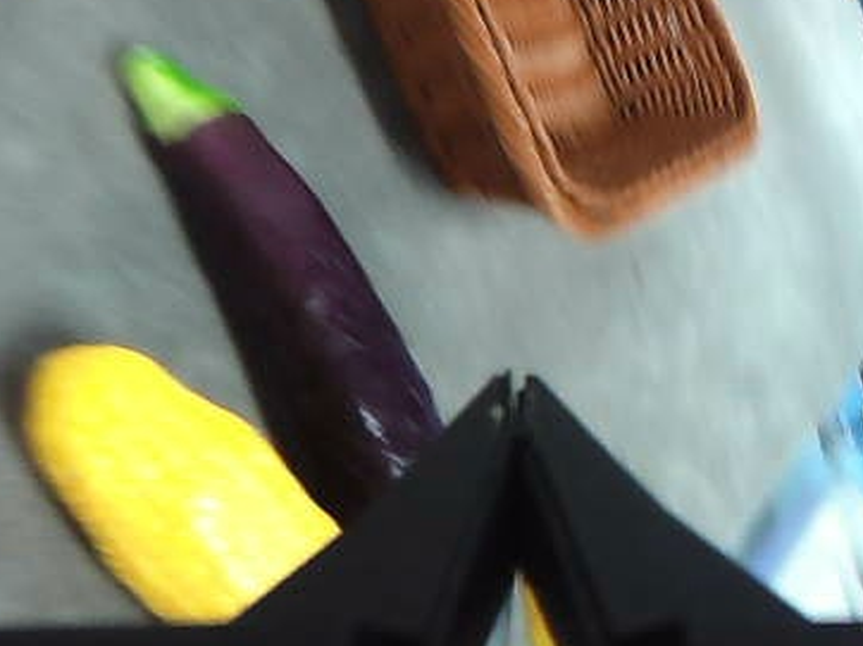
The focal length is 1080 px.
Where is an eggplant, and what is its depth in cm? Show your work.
Position in the image: (339, 384)
Opposite edges: (214, 299), (339, 233)
Apparent span = sqrt((339 - 214)**2 + (299 - 233)**2) = 141 px
Real span ~ 3.9 cm
Distance from the camera = focal length * real span / apparent span = 1080 * 3.9 / 141 = 29.9 cm
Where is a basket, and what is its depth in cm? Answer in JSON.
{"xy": [568, 67], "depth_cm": 47.5}
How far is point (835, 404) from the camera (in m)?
0.598
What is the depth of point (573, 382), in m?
0.414
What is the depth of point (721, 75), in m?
0.461
